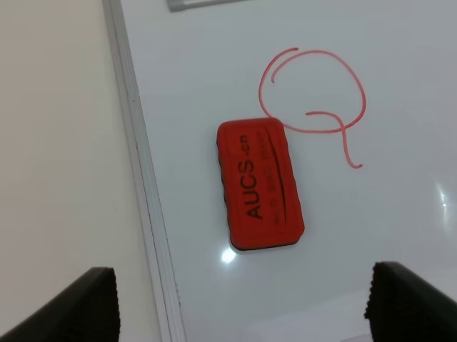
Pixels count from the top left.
the eraser @ (258, 185), width
=> 5.9 centimetres
I need the length of the eraser @ (258, 185).
=> 11.2 centimetres
